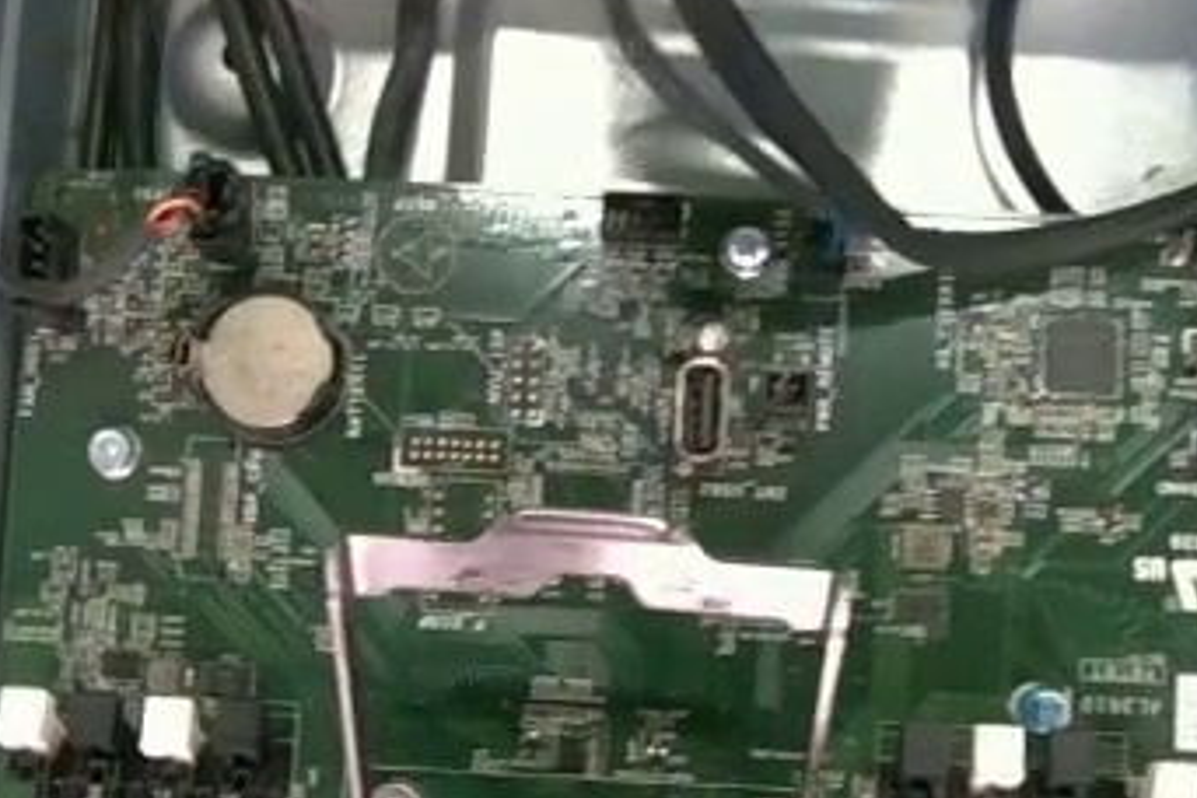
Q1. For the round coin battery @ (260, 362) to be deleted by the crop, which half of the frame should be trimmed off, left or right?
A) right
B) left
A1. B

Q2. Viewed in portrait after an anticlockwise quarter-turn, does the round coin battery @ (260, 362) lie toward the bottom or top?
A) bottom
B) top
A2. A

